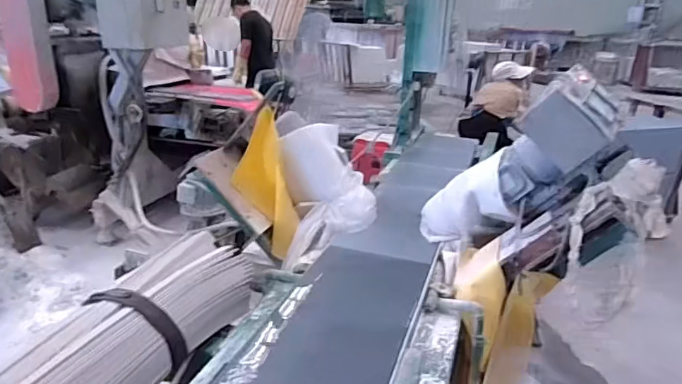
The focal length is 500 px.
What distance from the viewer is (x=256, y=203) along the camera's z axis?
1.59 metres

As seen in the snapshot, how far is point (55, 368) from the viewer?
0.99m

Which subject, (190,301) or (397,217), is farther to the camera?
(397,217)

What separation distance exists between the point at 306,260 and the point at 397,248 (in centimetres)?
28.4

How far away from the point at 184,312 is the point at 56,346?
26.5 centimetres

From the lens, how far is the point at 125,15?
2273mm

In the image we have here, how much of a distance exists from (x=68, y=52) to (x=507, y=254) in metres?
2.30

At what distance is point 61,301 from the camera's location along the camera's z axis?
2.19 metres

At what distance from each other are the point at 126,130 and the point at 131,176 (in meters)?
0.26

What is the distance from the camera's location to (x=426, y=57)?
2.38 metres

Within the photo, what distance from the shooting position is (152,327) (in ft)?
3.62

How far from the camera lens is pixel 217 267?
1295mm

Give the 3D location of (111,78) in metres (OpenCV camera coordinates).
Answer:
(-1.182, -0.585, 2.587)

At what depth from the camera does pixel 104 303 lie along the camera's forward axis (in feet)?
3.71

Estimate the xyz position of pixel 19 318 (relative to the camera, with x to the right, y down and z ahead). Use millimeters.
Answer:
(-1389, 544, 2165)

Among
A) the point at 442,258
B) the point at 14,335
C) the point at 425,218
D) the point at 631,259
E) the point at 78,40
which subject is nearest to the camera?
the point at 631,259

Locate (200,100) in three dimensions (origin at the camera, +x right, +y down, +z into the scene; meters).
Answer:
(-0.774, -0.505, 2.768)

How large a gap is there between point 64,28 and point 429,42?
5.893 feet

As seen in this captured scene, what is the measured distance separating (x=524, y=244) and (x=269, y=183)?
30.74 inches

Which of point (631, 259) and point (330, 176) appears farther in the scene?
point (330, 176)

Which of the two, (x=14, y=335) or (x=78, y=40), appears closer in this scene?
(x=14, y=335)

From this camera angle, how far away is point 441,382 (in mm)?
1036

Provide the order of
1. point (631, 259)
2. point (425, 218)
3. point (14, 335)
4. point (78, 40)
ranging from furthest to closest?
point (78, 40)
point (14, 335)
point (425, 218)
point (631, 259)
